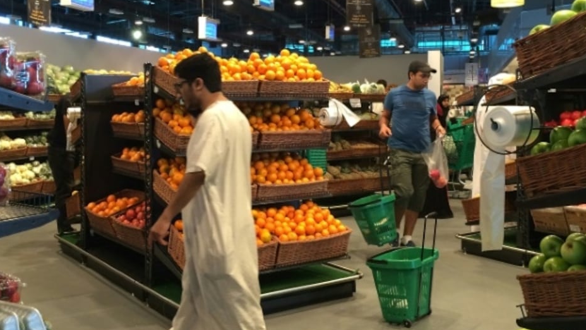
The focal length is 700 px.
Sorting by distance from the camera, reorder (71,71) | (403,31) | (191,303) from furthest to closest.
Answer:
(403,31) → (71,71) → (191,303)

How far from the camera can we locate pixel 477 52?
110 feet

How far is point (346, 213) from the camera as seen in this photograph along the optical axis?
393 inches

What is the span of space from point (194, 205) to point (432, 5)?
25838 mm

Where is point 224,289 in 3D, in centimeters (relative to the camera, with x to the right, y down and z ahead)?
(-33, 59, 333)

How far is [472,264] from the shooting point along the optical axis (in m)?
6.67

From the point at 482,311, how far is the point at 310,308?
4.08ft

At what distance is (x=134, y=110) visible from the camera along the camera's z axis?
6857 mm

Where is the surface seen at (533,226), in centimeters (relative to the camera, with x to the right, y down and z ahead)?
(231, 59, 674)

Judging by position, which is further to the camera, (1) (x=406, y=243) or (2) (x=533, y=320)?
(1) (x=406, y=243)

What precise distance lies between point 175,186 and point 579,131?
3260mm

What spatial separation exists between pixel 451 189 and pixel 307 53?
2198 centimetres

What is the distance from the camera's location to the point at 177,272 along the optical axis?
4.95 meters

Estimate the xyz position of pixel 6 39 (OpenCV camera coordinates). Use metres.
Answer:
(-1.04, -0.45, 2.51)

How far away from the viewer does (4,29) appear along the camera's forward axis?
13099 mm

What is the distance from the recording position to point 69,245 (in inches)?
281

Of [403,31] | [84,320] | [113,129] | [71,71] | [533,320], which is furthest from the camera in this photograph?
[403,31]

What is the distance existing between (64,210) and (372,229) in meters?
3.63

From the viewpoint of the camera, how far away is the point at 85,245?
271 inches

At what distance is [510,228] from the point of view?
7572 mm

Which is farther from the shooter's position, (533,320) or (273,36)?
(273,36)

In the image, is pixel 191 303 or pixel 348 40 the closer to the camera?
pixel 191 303

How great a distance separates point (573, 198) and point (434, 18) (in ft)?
90.9
